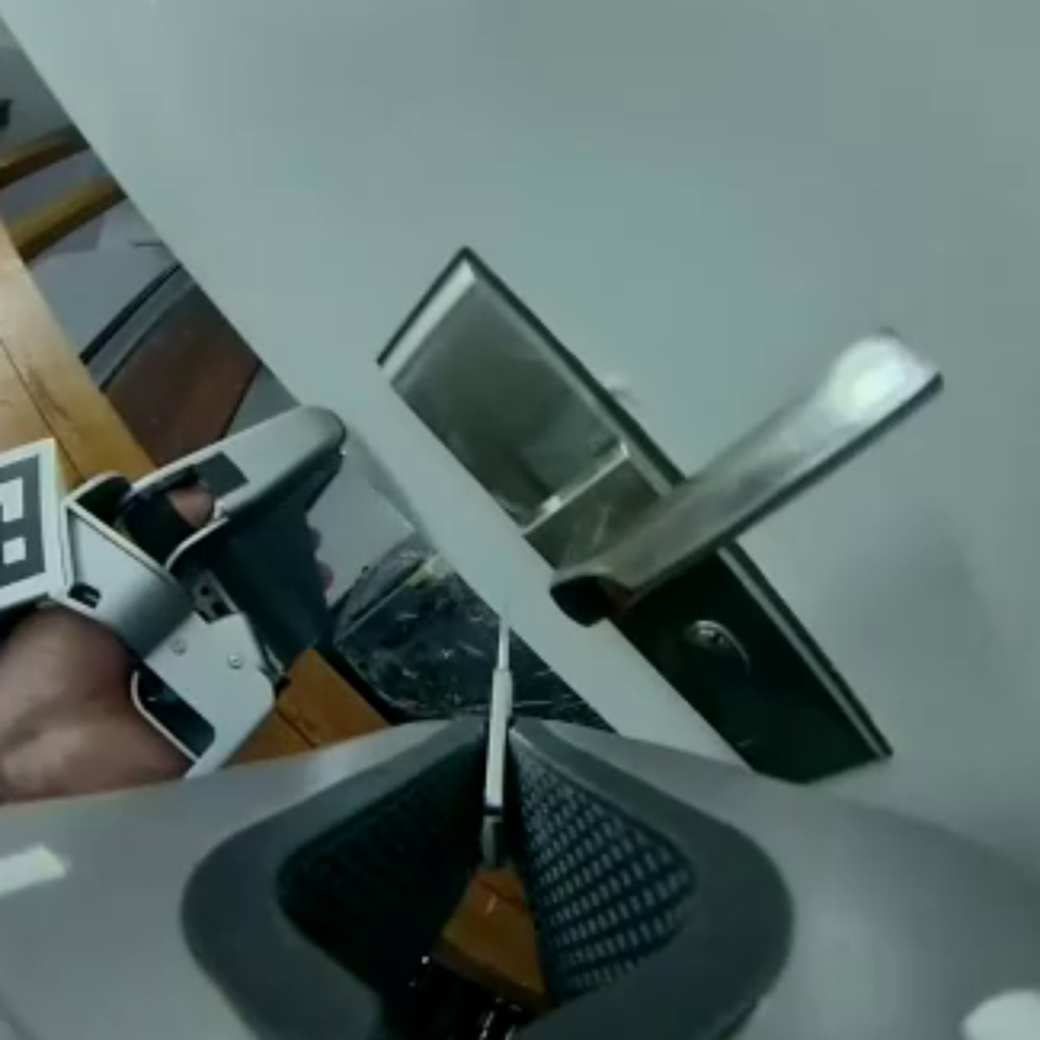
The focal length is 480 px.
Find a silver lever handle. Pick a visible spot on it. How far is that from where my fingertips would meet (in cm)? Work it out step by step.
Where the fingertips would meet: pixel (493, 717), depth ≈ 10.7 cm
Silver lever handle: pixel (763, 475), depth ≈ 11.9 cm
Ahead = object depth - fingertip depth = 11.9 - 10.7 = 1.2 cm
Right of the fingertips ≈ 7.0 cm
Down from the fingertips ≈ -5.7 cm
Distance = √(ahead² + right² + down²) = √(1.2² + 7.0² + (-5.7)²) = 9.1 cm
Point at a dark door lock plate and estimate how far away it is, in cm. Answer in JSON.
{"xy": [753, 654], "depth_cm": 20.6}
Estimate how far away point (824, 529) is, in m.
0.176
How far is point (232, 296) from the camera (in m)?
0.238
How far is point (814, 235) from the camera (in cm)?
14.0
